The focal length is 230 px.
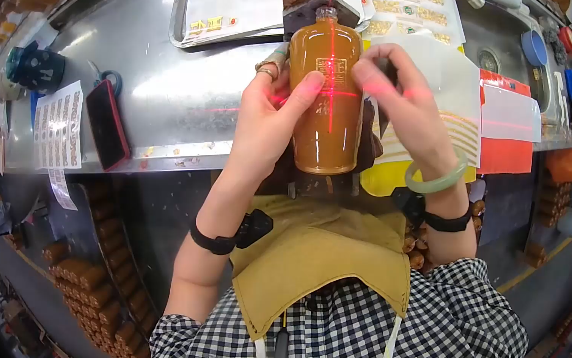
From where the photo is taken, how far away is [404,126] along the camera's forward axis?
0.574ft

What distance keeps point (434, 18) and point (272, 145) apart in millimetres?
398

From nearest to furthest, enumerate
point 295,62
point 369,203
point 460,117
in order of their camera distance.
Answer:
point 295,62 < point 460,117 < point 369,203

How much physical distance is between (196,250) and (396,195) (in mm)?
273

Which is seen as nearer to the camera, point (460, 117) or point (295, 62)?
point (295, 62)

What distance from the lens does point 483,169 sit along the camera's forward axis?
34.0 cm

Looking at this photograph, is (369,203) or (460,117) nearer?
(460,117)

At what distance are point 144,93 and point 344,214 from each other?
1.386 feet

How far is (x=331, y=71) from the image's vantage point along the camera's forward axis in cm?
20.5

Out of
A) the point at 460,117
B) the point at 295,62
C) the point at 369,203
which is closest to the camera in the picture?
the point at 295,62

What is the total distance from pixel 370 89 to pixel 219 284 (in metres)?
0.34

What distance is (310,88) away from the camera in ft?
0.65

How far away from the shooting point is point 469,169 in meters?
0.33

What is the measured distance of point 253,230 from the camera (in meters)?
0.31

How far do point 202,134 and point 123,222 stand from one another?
3.694 ft

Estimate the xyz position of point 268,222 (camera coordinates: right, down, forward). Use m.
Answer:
(-0.025, 0.060, 0.319)

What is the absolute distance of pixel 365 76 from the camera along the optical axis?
0.577 ft

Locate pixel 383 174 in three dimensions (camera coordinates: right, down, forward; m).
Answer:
(0.155, -0.006, 0.348)

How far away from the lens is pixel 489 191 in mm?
948

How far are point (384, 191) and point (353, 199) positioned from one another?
0.369 feet

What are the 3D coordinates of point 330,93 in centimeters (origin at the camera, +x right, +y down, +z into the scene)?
(4.3, -8.2, 21.3)

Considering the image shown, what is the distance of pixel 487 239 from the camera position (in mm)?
997
